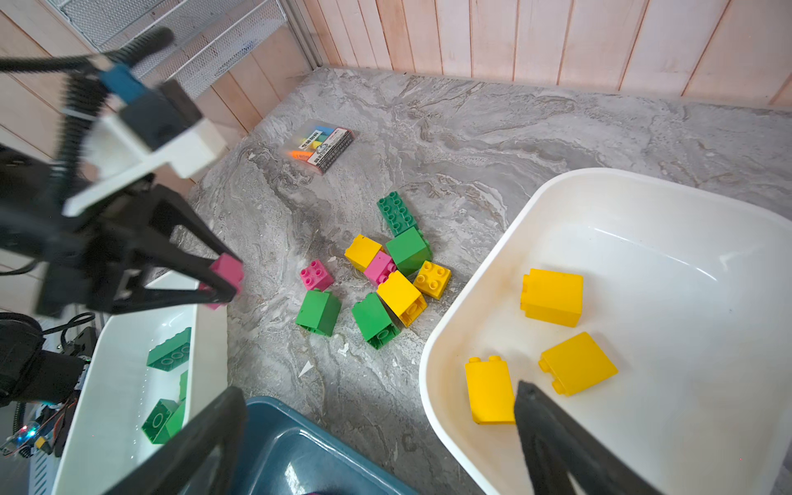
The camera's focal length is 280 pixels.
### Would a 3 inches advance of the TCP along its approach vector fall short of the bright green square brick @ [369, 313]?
yes

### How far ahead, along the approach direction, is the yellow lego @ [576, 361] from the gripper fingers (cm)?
8.8 centimetres

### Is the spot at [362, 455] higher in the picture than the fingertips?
no

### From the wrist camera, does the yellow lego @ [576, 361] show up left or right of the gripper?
right

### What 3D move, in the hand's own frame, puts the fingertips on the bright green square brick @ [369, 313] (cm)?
left: 0.5 centimetres, then down: 10.1 centimetres, then forward: 16.1 centimetres

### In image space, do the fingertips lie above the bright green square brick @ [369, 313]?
no

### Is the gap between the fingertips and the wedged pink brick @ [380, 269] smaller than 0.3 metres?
yes

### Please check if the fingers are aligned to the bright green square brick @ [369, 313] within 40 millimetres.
no

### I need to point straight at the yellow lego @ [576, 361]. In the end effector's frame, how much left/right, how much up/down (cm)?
right: 15.6 centimetres, then down: 8.6 centimetres

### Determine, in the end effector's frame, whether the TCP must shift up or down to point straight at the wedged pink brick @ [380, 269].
down

